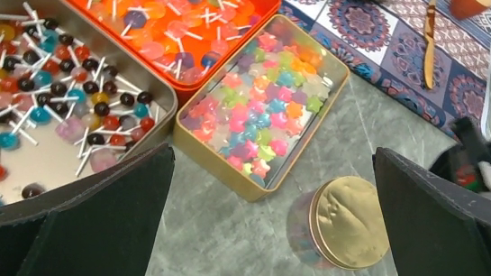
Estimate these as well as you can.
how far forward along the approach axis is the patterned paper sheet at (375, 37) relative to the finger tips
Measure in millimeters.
353 mm.
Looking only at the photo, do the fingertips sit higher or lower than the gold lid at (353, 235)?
Higher.
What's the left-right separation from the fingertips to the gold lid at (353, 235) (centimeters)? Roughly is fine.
6 cm right.
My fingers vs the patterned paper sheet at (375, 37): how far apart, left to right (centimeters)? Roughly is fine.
14 cm right.
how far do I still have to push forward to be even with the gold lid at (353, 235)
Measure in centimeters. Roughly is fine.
3 cm.
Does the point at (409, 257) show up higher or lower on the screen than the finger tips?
Lower.
